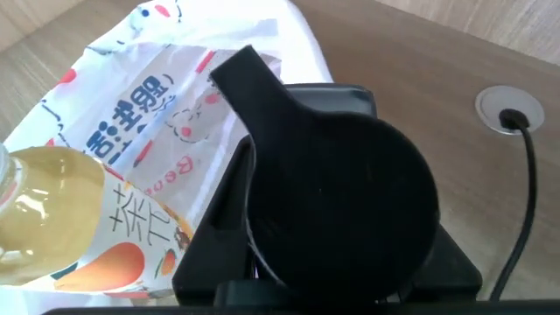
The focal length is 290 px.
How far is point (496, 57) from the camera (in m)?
0.318
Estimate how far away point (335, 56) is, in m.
0.349
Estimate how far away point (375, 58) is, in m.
0.341
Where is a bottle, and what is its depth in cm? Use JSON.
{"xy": [94, 240], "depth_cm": 13.4}
